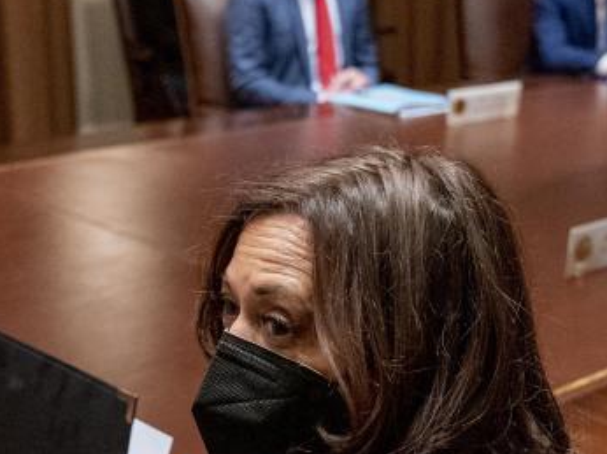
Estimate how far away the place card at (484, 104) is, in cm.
298.4
